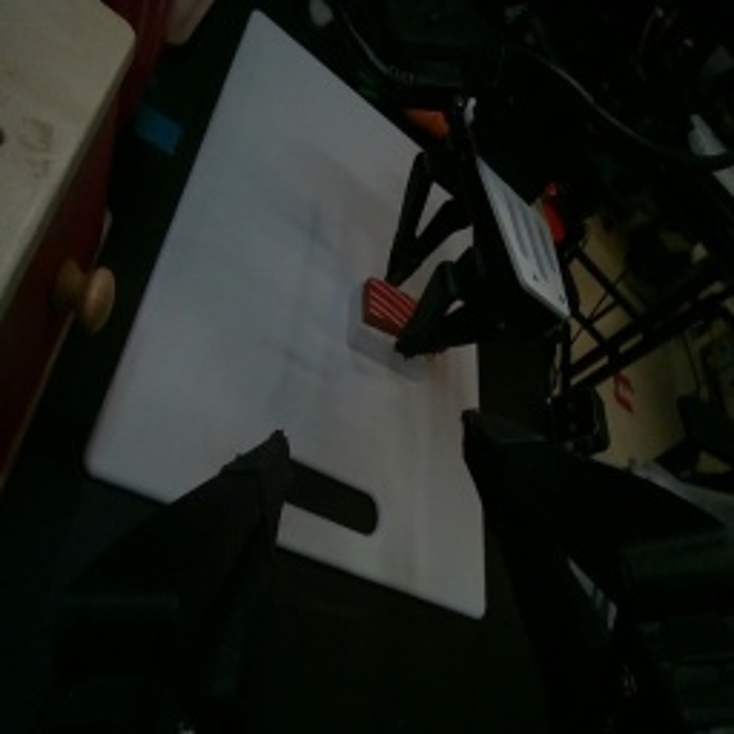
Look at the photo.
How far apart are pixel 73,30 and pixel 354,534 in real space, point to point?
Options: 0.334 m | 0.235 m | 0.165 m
0.235 m
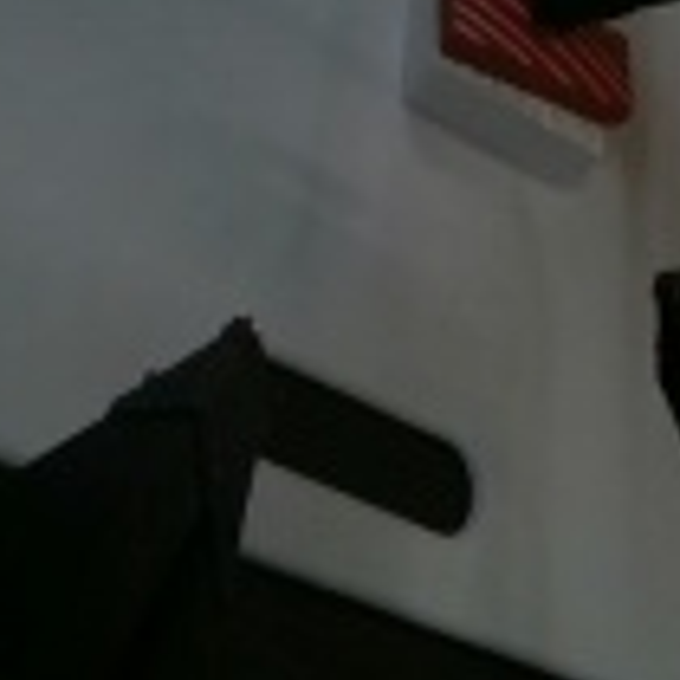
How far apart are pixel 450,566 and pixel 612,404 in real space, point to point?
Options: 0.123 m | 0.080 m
0.080 m
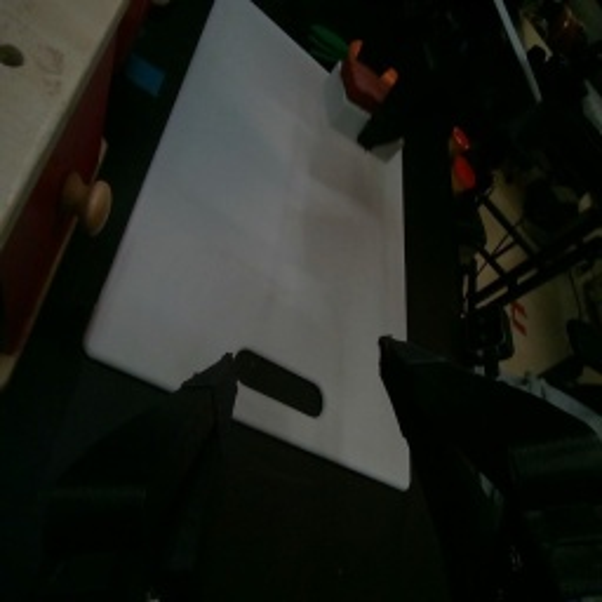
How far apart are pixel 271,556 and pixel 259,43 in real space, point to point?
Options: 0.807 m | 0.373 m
0.373 m
